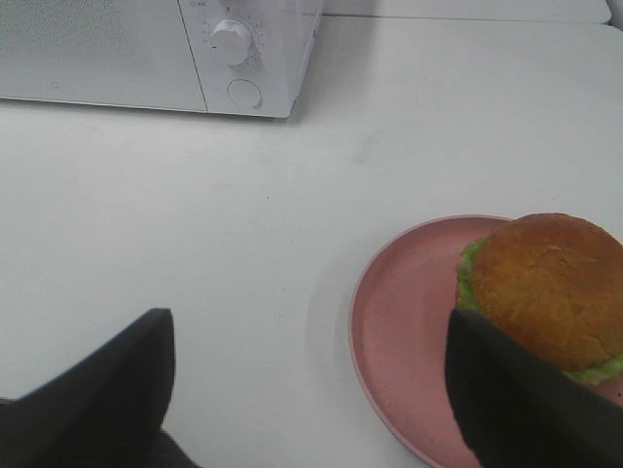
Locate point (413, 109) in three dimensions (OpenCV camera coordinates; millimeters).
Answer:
(114, -119, 548)

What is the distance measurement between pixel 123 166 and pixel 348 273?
0.271m

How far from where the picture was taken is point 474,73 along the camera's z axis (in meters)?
0.585

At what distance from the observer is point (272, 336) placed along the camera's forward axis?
38.0cm

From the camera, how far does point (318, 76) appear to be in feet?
1.962

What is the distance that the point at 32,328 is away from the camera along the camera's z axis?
1.304ft

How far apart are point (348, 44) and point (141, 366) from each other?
1.987 ft

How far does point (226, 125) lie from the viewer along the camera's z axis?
54.8cm

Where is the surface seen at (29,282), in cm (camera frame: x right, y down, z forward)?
(-24.5, 5.8, 42.6)

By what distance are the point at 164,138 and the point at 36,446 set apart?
0.506 metres

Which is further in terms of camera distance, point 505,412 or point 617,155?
point 617,155

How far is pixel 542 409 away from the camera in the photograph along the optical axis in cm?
7.8

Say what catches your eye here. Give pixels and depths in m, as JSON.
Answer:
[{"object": "burger", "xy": [545, 293], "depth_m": 0.264}, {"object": "pink plate", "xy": [410, 322], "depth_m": 0.374}]

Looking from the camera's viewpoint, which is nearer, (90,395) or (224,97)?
(90,395)

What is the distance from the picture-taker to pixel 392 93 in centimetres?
56.9

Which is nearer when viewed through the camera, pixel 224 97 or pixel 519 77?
pixel 224 97

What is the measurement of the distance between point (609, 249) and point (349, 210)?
0.223 metres

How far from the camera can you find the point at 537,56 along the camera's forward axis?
0.603 meters
